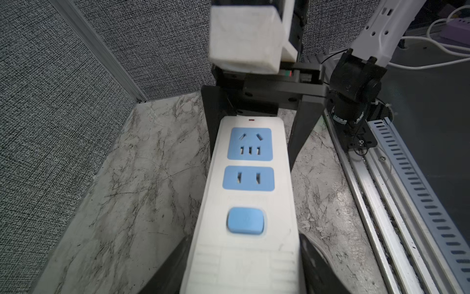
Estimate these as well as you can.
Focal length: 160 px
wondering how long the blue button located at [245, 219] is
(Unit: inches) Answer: 0.8
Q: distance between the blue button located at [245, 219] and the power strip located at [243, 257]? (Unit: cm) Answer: 1.7
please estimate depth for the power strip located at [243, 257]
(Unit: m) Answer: 0.082
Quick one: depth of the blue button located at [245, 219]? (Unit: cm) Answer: 9.3
